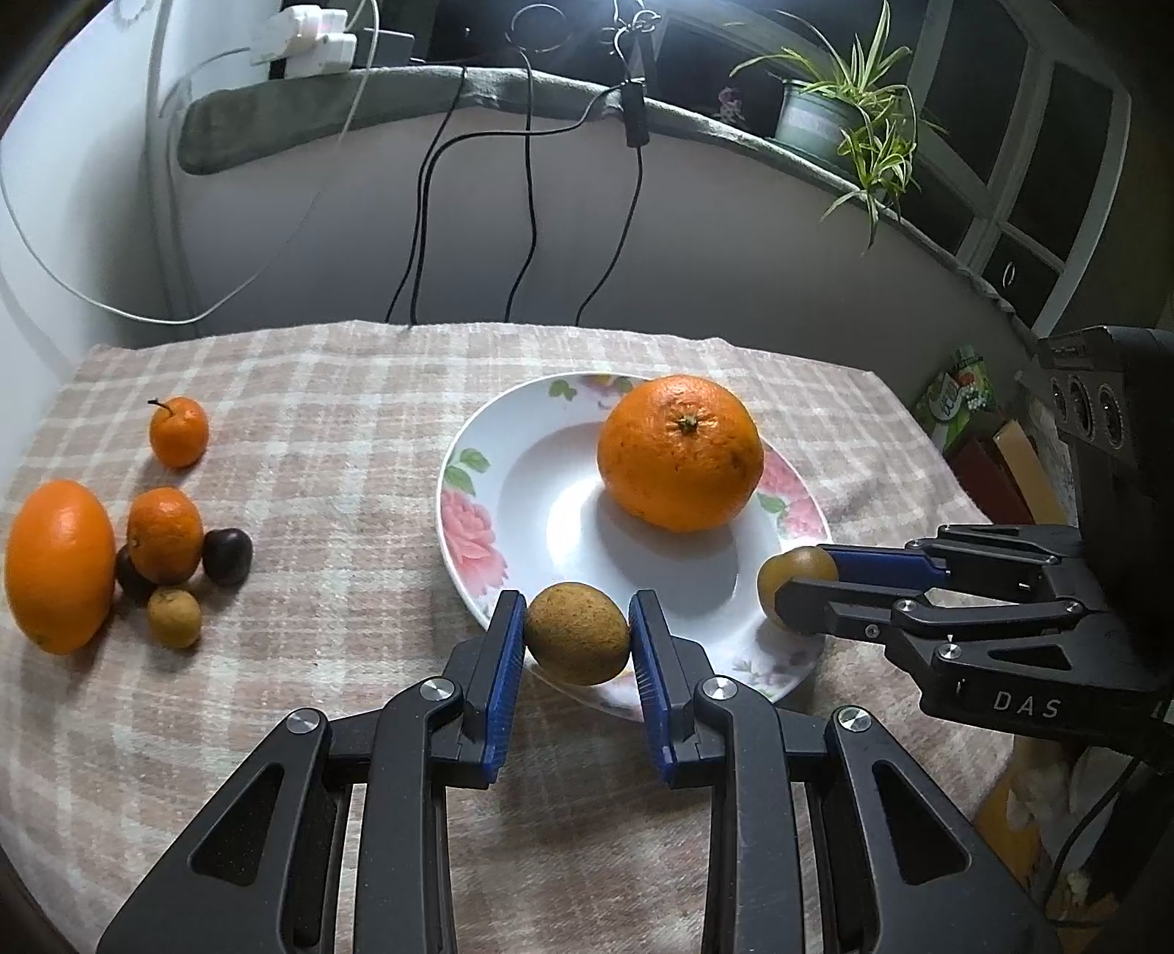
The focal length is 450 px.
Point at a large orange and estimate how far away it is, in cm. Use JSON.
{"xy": [679, 452], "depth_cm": 17.2}
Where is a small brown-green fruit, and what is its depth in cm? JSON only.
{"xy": [578, 633], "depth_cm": 10.4}
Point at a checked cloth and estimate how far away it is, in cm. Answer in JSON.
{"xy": [331, 456], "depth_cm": 20.1}
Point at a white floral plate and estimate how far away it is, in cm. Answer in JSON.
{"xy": [514, 514], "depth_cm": 18.5}
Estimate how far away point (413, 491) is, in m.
0.20
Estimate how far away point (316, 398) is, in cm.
22.3
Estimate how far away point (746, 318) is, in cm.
50.3
